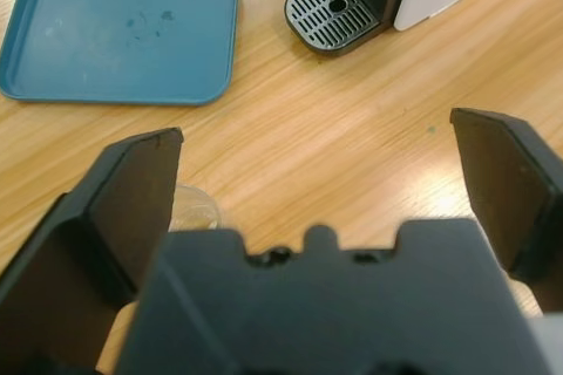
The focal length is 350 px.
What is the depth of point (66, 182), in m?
0.331
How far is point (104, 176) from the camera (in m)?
0.081
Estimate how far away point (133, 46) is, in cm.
36.9
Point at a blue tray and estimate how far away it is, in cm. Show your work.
Pixel: (103, 31)
Opposite edges: (7, 28), (233, 34)
Size in the image = √((233 - 7)² + (34 - 28)²) = 226 px
True size ≈ 24.1 cm
Depth = focal length × true size / size in the image = 350 × 24.1 / 226 = 37.3 cm
